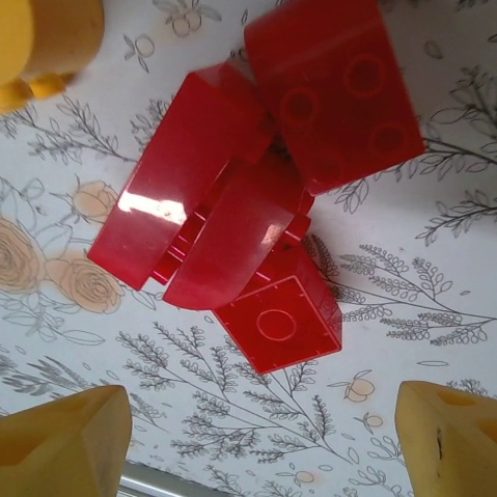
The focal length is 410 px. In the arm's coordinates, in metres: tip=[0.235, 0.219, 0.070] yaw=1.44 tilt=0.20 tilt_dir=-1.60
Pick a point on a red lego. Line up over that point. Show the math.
Red lego: at (321, 53)
Spot straight below the gripper: (285, 309)
Error right in the picture: about 0.008 m
Error up in the picture: about 0.072 m
Picture right, in the arm's axes = (cos(yaw), sin(yaw)) = (cos(1.44), sin(1.44)) = (0.130, 0.991)
Picture up, in the arm's axes = (-sin(yaw), cos(yaw)) = (-0.991, 0.130)
Move = error right * picture right + error up * picture up = 0.008 * (0.130, 0.991) + 0.072 * (-0.991, 0.130) = (-0.070, 0.017) m
New position = tip + move = (0.235, 0.219) + (-0.070, 0.017) = (0.165, 0.236) m
Length of the move = sqrt((-0.070)^2 + 0.017^2) = 0.072 m
Already lined up (within 0.02 m)? 0.072 >= 0.02, so no
